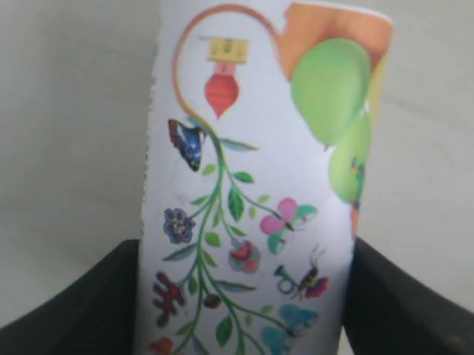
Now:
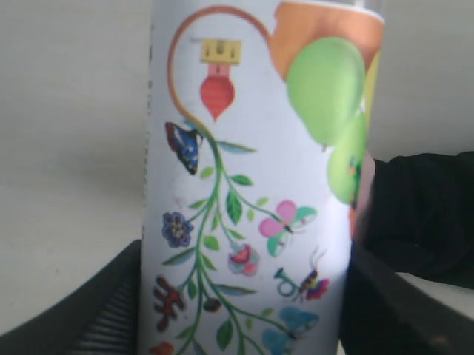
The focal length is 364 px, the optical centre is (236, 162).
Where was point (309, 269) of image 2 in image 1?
moved
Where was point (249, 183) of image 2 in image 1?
moved
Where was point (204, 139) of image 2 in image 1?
moved
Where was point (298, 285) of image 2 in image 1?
moved
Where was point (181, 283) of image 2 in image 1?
moved
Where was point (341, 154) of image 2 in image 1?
moved
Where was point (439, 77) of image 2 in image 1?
out of view
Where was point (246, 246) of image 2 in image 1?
moved
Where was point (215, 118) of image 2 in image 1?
moved
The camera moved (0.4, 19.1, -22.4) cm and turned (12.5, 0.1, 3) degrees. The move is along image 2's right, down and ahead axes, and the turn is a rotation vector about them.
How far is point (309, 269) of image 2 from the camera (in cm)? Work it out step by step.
In image 1: it moved, so can't triangulate
Depth ~ 8.5 cm
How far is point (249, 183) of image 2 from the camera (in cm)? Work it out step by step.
In image 1: it moved, so can't triangulate
Depth ~ 8.0 cm
